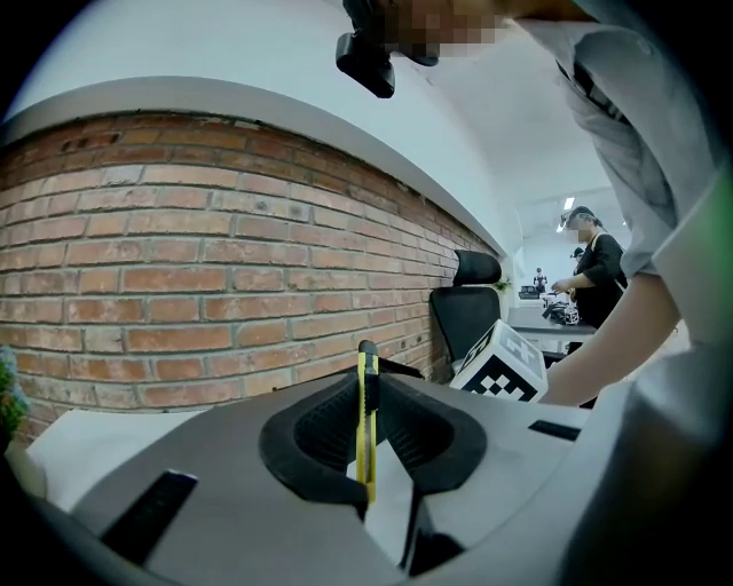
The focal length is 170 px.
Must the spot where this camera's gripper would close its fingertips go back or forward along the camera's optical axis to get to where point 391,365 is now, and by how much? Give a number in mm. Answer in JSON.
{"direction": "forward", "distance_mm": 264}

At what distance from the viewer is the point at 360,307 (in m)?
0.535

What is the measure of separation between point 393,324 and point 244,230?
544mm

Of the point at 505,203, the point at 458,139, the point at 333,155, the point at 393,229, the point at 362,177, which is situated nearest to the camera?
the point at 333,155

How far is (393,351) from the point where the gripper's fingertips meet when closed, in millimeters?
552

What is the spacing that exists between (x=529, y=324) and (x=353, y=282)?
3.797ft

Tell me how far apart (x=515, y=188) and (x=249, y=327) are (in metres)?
3.072

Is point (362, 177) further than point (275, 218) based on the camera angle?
Yes

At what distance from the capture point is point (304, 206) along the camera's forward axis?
0.430 meters

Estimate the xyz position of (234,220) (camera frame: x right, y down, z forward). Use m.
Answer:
(-0.305, -0.163, 0.321)

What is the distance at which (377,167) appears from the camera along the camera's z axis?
561mm

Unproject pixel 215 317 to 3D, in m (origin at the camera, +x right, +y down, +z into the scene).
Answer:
(-0.323, 0.055, 0.296)

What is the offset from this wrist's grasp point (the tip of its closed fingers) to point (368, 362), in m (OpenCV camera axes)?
(-0.008, -0.003, 0.008)

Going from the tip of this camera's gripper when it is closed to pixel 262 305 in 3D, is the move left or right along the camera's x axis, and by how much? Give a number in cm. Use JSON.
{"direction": "left", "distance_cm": 24.9}

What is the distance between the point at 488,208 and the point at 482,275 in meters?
0.801

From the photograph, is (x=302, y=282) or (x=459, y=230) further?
(x=459, y=230)

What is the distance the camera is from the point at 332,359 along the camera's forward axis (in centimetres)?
46.7

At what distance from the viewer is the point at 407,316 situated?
0.684 m

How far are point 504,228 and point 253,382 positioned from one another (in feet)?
8.186

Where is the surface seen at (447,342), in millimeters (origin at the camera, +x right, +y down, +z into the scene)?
(366, 239, 750)

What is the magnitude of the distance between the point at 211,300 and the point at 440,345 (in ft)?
3.112

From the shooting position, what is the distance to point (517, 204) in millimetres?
1925

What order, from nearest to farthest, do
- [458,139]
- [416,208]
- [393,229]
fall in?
[393,229], [416,208], [458,139]

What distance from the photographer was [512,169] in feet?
5.191

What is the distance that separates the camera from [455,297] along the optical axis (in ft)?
2.727

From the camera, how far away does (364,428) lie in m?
0.100
